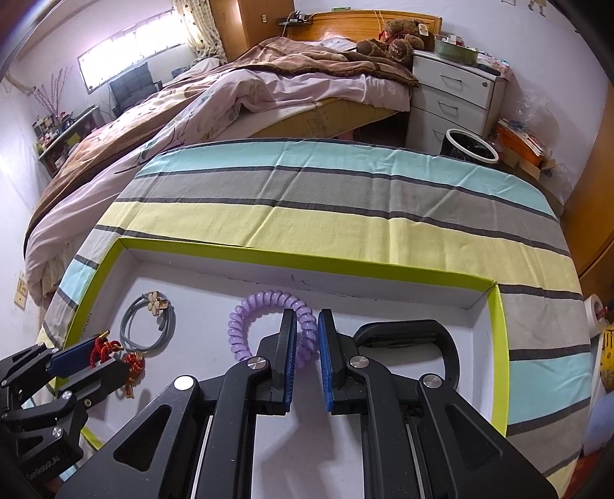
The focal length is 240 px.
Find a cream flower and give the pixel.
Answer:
(154, 303)

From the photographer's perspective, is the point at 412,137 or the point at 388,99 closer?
the point at 388,99

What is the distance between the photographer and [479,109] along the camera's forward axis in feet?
2.070

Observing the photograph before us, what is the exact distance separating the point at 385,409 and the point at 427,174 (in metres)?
0.216

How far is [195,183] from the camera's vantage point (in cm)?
23.7

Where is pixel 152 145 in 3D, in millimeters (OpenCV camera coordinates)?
(-374, -274, 441)

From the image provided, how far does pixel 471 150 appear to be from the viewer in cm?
72.8

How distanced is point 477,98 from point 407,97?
33.7 cm

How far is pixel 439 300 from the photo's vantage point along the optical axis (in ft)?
0.393

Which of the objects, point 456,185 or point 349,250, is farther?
point 456,185

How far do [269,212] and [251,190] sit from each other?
38 millimetres

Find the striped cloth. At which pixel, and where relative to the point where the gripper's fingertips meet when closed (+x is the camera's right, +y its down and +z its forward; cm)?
(345, 215), offset (3.1, -7.0, 5.3)

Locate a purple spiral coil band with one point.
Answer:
(238, 318)

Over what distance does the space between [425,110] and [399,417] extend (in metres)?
1.218

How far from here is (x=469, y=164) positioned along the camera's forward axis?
0.205m

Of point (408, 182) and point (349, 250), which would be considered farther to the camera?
point (408, 182)

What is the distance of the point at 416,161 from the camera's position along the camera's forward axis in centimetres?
21.2

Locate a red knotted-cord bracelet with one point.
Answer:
[132,362]

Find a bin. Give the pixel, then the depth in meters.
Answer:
(472, 147), 0.728 meters

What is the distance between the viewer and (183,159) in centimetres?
27.7

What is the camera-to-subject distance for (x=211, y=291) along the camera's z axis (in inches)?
5.93

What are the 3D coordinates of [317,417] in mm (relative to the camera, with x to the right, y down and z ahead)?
(6, 83, 102)
